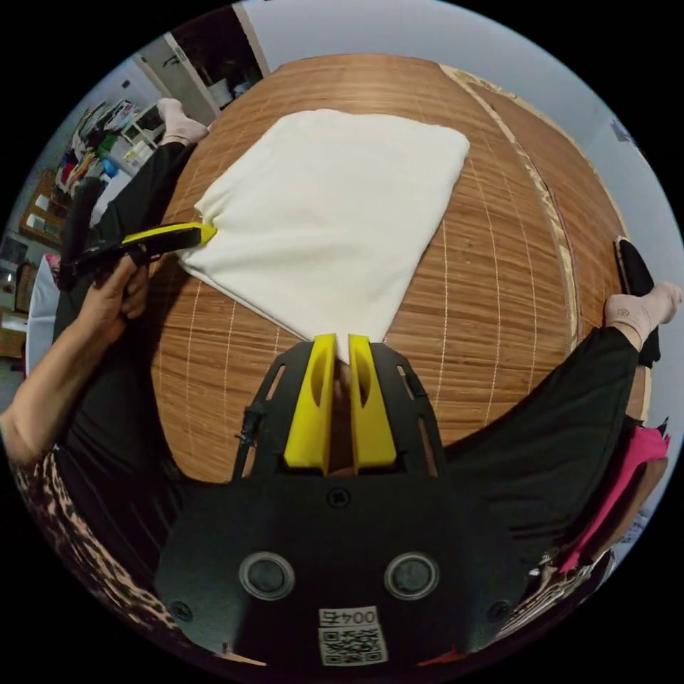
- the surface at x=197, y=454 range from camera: 27.0 centimetres.
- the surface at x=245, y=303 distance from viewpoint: 25.6 centimetres.
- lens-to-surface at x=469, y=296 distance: 23.5 centimetres.
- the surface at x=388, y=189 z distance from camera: 22.2 centimetres.
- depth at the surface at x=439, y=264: 24.1 centimetres.
